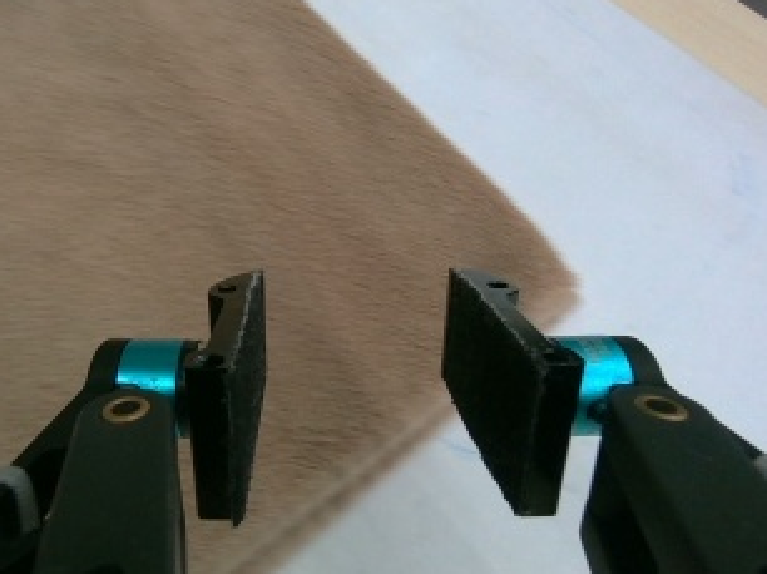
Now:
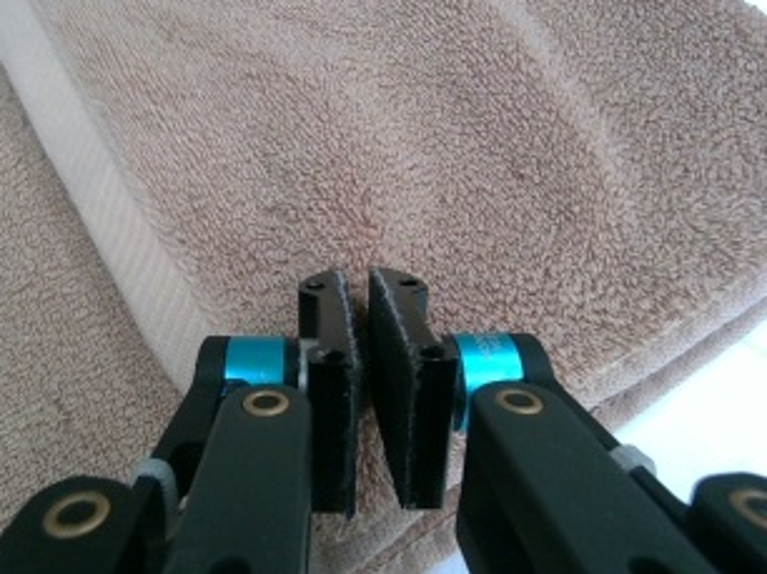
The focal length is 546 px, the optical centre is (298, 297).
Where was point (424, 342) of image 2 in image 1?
on the gripper
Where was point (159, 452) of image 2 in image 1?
on the gripper
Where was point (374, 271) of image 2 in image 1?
moved
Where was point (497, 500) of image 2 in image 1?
on the gripper
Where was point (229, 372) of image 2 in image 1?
on the gripper
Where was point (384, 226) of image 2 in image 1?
hidden
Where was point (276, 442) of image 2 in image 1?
on the gripper
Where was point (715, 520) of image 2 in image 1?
on the gripper
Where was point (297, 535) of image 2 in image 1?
on the gripper
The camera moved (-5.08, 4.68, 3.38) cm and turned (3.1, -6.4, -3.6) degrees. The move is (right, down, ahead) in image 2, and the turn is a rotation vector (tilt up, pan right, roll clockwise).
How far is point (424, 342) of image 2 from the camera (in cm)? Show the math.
Same point in image 1: it moves with the camera, so can't triangulate
Depth ≈ 8.3 cm
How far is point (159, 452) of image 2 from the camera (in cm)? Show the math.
Same point in image 1: it moves with the camera, so can't triangulate
Depth ≈ 7.0 cm
